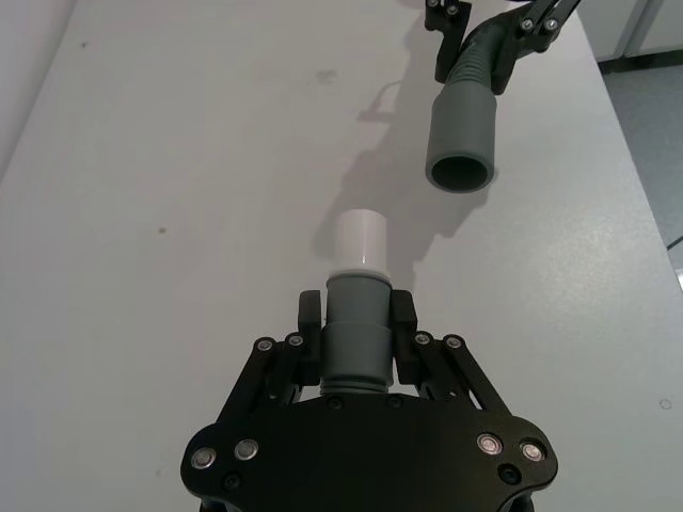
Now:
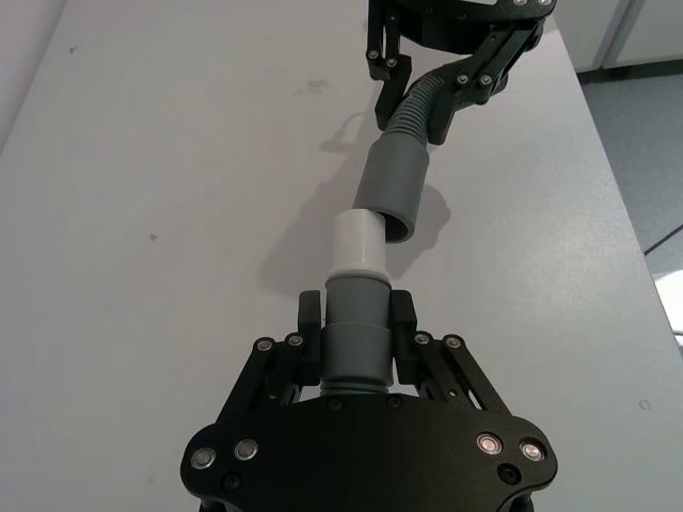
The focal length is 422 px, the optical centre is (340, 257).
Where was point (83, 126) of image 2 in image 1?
[95, 120]
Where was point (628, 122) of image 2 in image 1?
[650, 112]
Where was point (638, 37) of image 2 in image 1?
[664, 24]
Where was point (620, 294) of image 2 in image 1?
[640, 290]
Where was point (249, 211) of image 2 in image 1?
[258, 204]
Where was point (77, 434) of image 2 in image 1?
[86, 425]
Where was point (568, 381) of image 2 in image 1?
[584, 378]
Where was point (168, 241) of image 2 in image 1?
[177, 234]
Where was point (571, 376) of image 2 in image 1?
[587, 373]
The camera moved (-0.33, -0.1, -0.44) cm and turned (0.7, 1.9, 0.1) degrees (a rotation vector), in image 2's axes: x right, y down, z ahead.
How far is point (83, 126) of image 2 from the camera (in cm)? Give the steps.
In image 1: (95, 120)
Lens distortion: small
Corrected for the turn = (95, 120) rotated by (-0.7, -1.9, -0.1) degrees = (77, 123)
Parallax in x = 77 − 83 = -6 px, too small to triangulate
Depth ≈ 38.1 cm
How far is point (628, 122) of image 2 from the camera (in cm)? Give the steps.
In image 1: (650, 112)
Lens distortion: small
Corrected for the turn = (650, 112) rotated by (-0.7, -1.9, -0.1) degrees = (628, 121)
Parallax in y = 121 − 122 = -1 px, too small to triangulate
Depth ≈ 118.9 cm
